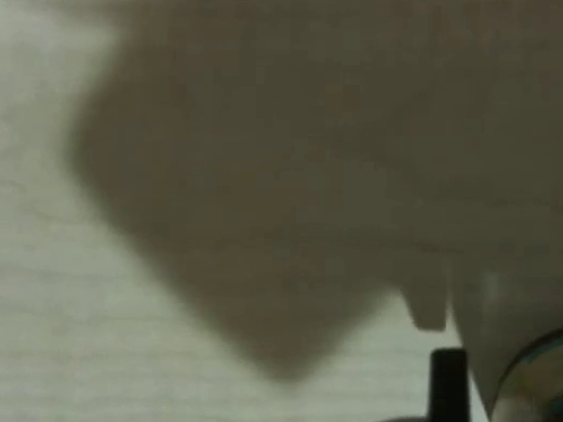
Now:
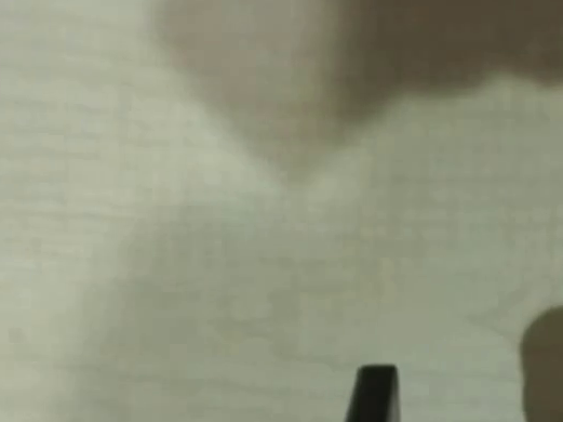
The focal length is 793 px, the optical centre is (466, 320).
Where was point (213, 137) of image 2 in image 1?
out of view
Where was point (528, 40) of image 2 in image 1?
out of view
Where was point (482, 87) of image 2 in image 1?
out of view
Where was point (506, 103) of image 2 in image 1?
out of view
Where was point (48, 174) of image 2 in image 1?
out of view
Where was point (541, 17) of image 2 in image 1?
out of view
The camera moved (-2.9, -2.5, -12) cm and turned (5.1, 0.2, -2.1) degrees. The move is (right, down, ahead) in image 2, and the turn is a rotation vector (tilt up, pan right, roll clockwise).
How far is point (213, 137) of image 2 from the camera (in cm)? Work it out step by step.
Match in image 1: out of view, so can't triangulate
Estimated depth: about 32.0 cm
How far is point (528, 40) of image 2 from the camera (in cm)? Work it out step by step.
Match in image 1: out of view, so can't triangulate
Estimated depth: about 31.3 cm
